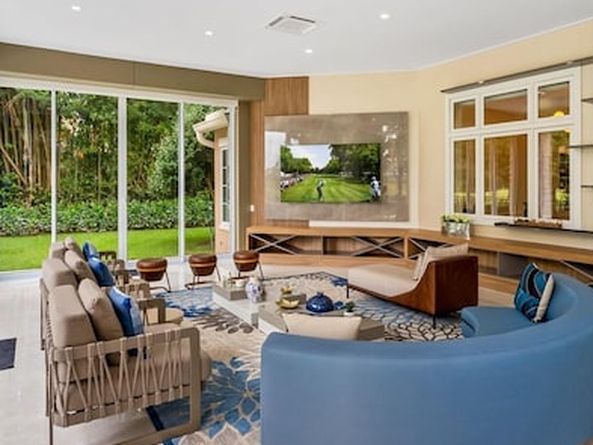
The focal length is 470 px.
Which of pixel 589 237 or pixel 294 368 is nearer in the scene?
pixel 294 368

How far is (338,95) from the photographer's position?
8.17 meters

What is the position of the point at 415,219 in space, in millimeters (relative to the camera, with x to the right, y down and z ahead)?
(2046, -66, 7933)

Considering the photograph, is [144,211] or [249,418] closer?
[249,418]

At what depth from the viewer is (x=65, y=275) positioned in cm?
352

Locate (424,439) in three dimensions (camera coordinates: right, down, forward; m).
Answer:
(0.58, 0.97, 2.17)

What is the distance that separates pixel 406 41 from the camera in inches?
245

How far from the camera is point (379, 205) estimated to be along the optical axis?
806 cm

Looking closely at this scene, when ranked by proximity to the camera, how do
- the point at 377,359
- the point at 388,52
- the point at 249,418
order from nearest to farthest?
the point at 377,359, the point at 249,418, the point at 388,52

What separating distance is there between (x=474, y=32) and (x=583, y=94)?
1.53 metres

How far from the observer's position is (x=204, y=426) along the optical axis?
300cm

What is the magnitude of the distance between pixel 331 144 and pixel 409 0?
3.58m

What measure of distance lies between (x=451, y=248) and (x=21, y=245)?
6.20 metres

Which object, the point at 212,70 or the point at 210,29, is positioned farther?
the point at 212,70

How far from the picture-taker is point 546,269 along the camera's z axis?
5968 mm

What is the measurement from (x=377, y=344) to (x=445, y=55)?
587 centimetres

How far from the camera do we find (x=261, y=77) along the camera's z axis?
8487 millimetres

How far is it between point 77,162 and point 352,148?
4427 millimetres

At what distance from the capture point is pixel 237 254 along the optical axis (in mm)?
6420

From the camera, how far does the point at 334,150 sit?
8171mm

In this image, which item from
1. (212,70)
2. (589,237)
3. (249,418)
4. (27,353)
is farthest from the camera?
(212,70)

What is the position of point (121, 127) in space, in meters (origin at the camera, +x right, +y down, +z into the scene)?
(-2.84, -1.57, 7.76)

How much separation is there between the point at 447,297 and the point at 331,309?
4.06ft
